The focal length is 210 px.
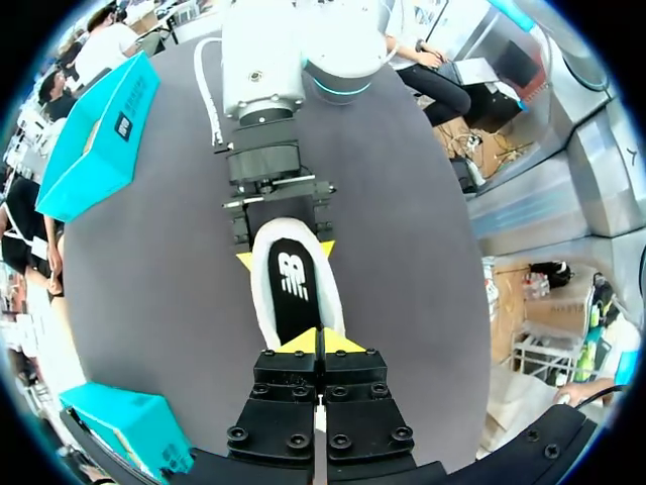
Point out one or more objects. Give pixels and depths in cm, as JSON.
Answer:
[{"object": "insole", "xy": [295, 288], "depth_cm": 25.4}]

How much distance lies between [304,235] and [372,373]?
0.148 m

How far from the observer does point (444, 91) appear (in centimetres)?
71.9

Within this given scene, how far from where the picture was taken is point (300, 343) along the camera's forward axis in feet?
0.319

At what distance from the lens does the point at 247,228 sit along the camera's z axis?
249 millimetres

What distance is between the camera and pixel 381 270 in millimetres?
311

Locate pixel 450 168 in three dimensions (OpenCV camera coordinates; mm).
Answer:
(267, -163, 361)

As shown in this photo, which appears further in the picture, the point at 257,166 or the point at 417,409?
the point at 417,409

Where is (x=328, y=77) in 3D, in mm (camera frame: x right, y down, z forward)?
(9, -218, 211)

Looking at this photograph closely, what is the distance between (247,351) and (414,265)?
28.6 centimetres

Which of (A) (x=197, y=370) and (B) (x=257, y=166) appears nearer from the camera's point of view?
(B) (x=257, y=166)

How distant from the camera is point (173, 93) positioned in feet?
1.079

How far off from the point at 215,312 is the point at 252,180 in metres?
0.211

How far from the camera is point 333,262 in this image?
0.998 ft

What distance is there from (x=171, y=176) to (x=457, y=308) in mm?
565

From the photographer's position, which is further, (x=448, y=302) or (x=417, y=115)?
(x=417, y=115)

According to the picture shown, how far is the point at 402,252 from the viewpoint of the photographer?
0.319 meters

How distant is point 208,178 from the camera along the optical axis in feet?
1.001
